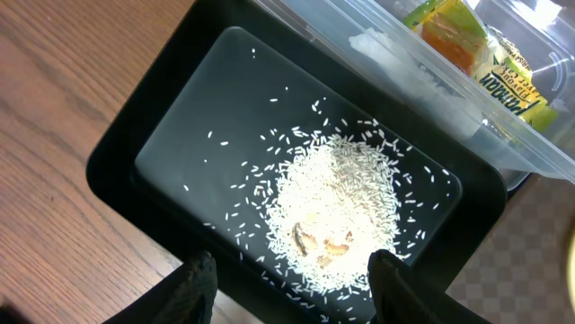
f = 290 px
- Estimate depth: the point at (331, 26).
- 0.213 metres.
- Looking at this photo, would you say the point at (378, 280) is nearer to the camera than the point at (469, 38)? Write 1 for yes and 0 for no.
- 1
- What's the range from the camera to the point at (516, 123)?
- 0.145 metres.
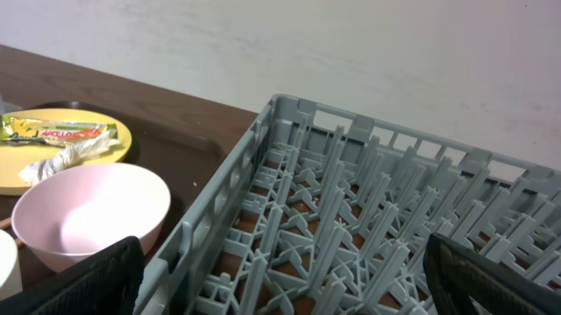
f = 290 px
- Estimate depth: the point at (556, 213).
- 0.433 metres.
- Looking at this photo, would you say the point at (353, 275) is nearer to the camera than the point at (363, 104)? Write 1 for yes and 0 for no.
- 1
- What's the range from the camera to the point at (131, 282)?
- 0.089 metres.
